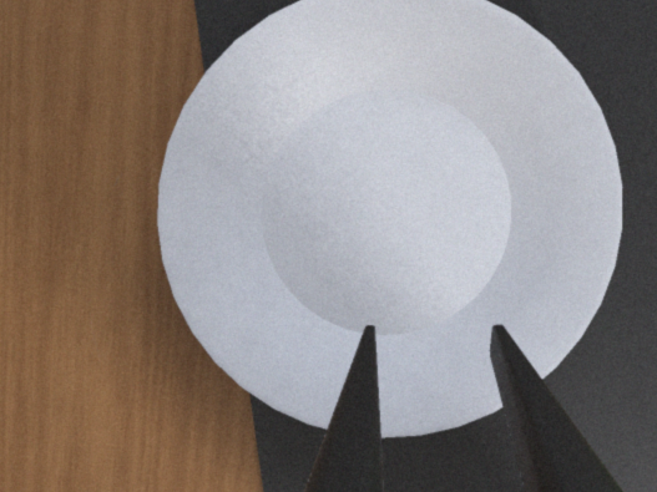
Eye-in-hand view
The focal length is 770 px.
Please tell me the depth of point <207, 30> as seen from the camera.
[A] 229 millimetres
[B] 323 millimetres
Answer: [B] 323 millimetres
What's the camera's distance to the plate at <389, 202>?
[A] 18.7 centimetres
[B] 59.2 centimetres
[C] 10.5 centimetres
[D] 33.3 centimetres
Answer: [D] 33.3 centimetres
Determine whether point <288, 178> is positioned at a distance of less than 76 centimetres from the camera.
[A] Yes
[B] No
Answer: [A] Yes
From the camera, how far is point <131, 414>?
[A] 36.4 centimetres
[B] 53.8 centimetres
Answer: [A] 36.4 centimetres
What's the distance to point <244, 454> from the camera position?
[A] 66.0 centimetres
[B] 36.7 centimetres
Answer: [B] 36.7 centimetres
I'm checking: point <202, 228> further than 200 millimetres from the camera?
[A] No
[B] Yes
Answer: [B] Yes
